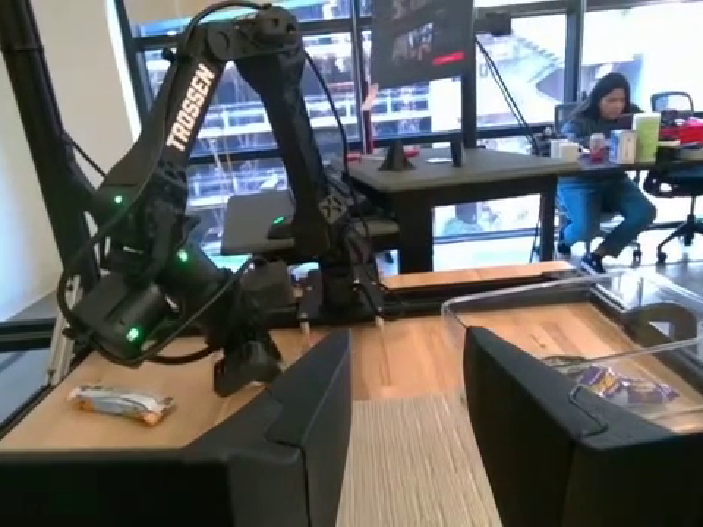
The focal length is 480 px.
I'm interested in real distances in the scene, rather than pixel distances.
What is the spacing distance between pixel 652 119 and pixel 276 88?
7.261ft

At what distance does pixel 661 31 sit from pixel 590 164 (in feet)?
5.09

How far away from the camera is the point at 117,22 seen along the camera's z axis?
3343 mm

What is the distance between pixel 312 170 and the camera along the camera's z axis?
59.9 centimetres

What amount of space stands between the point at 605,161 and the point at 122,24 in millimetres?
3272

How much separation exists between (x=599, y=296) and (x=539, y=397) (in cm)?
68.8

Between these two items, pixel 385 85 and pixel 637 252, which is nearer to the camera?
pixel 385 85

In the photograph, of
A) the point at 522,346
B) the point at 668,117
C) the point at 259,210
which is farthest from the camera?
the point at 668,117

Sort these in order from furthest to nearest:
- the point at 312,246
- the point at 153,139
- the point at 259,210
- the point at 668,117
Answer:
the point at 668,117 > the point at 259,210 > the point at 312,246 > the point at 153,139

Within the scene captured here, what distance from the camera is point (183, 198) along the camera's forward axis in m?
0.44

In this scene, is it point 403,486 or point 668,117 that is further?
point 668,117

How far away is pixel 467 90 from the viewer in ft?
3.97

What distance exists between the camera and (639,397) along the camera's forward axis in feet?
1.46

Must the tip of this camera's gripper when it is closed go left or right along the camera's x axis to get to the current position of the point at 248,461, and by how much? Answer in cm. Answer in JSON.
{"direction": "left", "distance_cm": 2.2}

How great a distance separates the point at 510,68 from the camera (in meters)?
3.26

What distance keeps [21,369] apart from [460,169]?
8.619 ft

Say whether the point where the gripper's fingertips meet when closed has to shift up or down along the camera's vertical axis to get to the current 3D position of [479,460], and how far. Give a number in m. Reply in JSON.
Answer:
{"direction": "down", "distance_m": 0.151}

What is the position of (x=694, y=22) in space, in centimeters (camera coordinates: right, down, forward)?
(223.3, -156.8, 300.5)

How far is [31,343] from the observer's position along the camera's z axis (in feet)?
2.38

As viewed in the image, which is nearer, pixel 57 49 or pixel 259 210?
pixel 259 210

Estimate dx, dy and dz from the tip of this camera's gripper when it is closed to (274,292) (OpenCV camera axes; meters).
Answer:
(-0.095, 0.012, 0.404)

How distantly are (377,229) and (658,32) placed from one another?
318.9 cm

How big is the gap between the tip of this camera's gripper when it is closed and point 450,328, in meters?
0.56

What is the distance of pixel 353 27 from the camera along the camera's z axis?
10.190ft

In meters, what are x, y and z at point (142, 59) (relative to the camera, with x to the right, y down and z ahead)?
(-1.499, -1.469, 3.437)

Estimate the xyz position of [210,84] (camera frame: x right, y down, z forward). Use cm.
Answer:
(-13.6, -17.3, 46.0)

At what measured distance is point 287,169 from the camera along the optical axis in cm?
59.9
